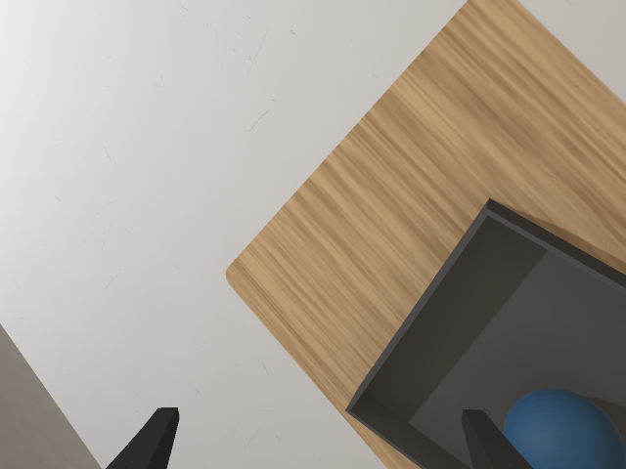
How far does the ball at 563,432 lie from the point of view of this shot? Answer: Approx. 8.3 in
How much distance lies between the tray at 498,339 and the ball at 563,432, point to point? Answer: Approx. 2.4 in
the depth at the tray at 498,339? Answer: Approx. 10.2 in
Work out how far the spot at 610,272 is from the camera's viewpoint. Answer: Approx. 8.6 in
I need to know which is nearer the camera, the spot at 438,447 or the spot at 503,68. Answer: The spot at 503,68
Where along the depth axis is the spot at 592,380, counting from the camera? Answer: Approx. 9.6 in
With the spot at 524,125 as zero, what's the depth of the spot at 451,316? Answer: Approx. 1.6 in
What's the camera depth reading for the spot at 493,367? Answer: Approx. 10.5 in
